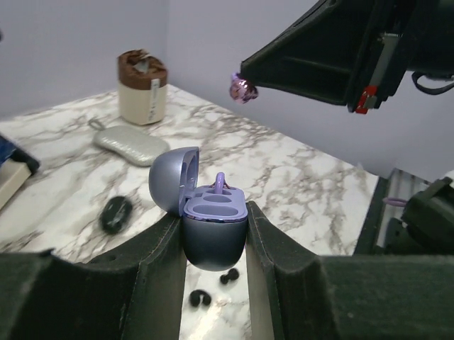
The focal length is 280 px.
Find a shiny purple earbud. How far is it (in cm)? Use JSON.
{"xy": [243, 91], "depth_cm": 20.3}
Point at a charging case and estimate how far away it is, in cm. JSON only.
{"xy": [215, 217], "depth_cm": 10.7}
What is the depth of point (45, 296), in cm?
3.8
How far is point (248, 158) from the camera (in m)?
0.615
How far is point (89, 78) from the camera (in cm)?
70.6
